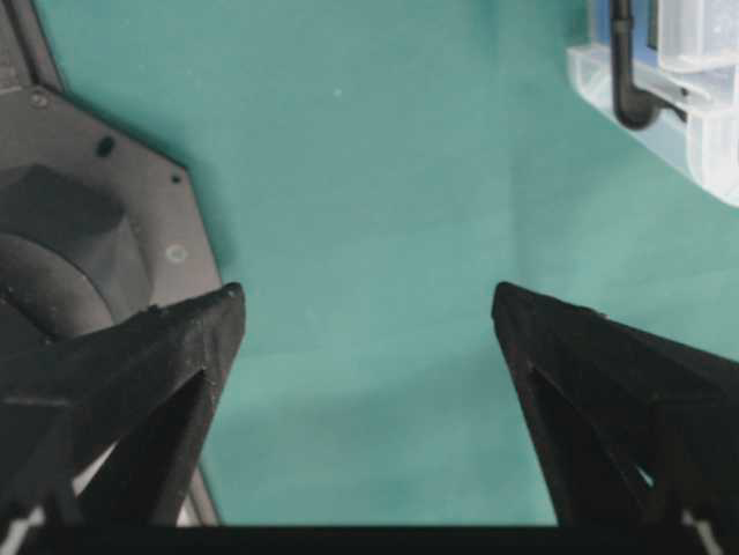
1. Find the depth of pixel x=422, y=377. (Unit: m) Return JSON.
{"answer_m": 0.50}
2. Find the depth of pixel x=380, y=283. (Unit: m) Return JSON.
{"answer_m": 0.47}
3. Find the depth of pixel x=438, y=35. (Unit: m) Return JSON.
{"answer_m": 0.40}
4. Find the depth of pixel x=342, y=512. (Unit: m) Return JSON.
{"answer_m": 0.55}
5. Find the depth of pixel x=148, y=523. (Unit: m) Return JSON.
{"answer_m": 0.12}
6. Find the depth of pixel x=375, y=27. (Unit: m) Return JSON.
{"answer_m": 0.39}
